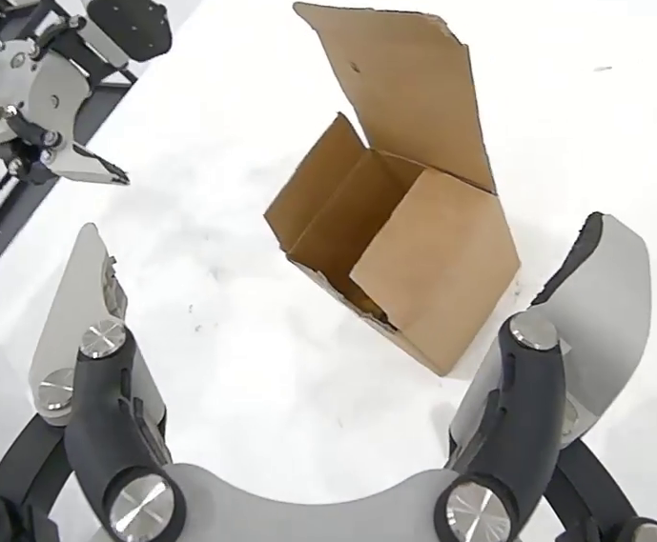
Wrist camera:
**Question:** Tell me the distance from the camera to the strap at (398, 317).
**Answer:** Strap not visible

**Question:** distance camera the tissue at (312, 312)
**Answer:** Tissue not visible

**Question:** At which pixel can you see a carton, and how far away, in millimetres?
**Answer:** (429, 273), 202 millimeters

